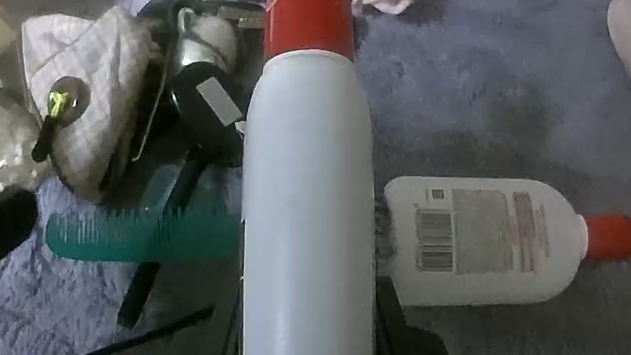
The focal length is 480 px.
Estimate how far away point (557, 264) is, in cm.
18.8
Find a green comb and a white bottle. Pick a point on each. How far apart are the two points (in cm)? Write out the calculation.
Green comb: pixel (129, 237), depth ≈ 19.7 cm
White bottle: pixel (468, 240), depth ≈ 19.4 cm
Gap across the image ≈ 14.5 cm
Depth gap = 19.7 - 19.4 = 0.3 cm
Straight-line distance = sqrt(gap across the image^2 + depth gap^2) = sqrt(14.5^2 + 0.3^2) = 14.5 cm
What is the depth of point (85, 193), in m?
0.215
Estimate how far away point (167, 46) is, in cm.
24.1
